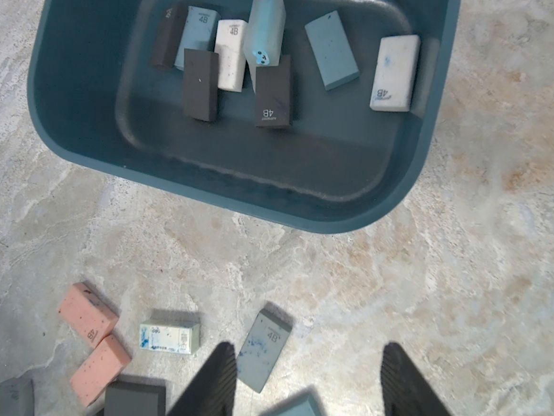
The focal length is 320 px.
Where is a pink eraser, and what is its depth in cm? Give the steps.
Location: (86, 314)
Edges: (66, 295), (108, 334)
Apparent size = sqrt((108 - 66)^2 + (334 - 295)^2) = 57 px
Actual size ≈ 4.5 cm
Depth = focal length * actual size / apparent size = 320 * 4.5 / 57 = 25.3 cm
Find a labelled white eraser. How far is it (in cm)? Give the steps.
Location: (175, 338)
Edges: (139, 337), (199, 338)
Apparent size = sqrt((199 - 139)^2 + (338 - 337)^2) = 60 px
Actual size ≈ 4.5 cm
Depth = focal length * actual size / apparent size = 320 * 4.5 / 60 = 24.0 cm
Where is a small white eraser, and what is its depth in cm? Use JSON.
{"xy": [396, 64], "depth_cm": 20.6}
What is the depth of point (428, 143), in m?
0.151
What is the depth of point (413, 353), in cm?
20.6
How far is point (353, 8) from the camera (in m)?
0.227
